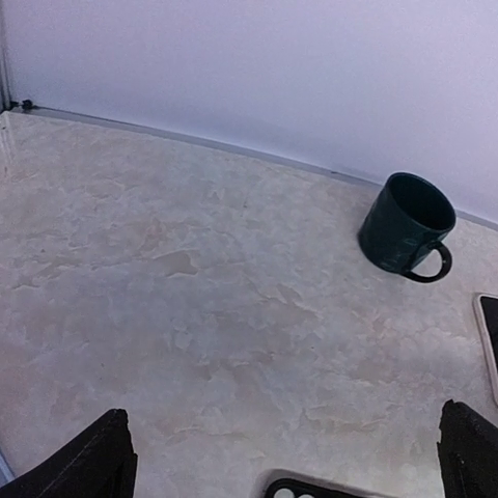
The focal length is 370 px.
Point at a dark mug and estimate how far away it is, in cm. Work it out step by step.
Pixel: (408, 196)
Opposite edges: (371, 208), (441, 243)
Apparent size = √((441 - 371)² + (243 - 208)²) = 78 px
Physical size ≈ 8.4 cm
Distance from the camera = focal length × physical size / apparent size = 370 × 8.4 / 78 = 39.8 cm
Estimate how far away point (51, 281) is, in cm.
28.8
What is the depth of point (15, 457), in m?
0.189
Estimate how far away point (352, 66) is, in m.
0.409
